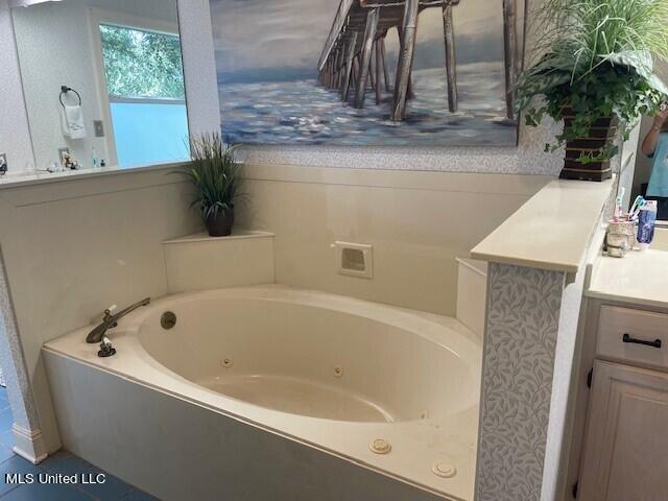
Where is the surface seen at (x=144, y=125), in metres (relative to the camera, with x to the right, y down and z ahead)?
(-1.30, -0.86, 3.44)

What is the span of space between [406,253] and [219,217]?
3.28ft

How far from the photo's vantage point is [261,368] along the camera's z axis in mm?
2527

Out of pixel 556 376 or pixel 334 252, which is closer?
pixel 556 376

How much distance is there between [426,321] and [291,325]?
0.68 m

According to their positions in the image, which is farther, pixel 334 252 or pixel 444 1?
pixel 334 252

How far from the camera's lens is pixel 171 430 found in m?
1.68

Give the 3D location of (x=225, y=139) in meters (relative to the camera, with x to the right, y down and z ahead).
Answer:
(-0.58, -0.59, 2.67)

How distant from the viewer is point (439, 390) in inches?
74.9

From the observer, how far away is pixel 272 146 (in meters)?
2.55

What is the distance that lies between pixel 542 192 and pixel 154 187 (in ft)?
5.96

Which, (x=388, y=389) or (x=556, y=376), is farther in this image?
(x=388, y=389)

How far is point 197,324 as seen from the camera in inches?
97.6

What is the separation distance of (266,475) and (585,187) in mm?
1297

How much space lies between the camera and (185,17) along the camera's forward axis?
2.65 metres

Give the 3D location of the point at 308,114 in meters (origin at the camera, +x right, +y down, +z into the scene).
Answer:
(-0.12, -0.64, 2.36)

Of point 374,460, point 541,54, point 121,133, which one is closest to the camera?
point 374,460

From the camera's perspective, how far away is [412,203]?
2.16 metres

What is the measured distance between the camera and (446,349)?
191cm

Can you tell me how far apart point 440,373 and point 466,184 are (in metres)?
0.75

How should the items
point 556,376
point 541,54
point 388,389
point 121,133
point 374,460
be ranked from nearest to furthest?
point 556,376 → point 374,460 → point 541,54 → point 388,389 → point 121,133

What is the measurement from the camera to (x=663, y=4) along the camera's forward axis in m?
1.39

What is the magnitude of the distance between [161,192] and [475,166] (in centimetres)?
153
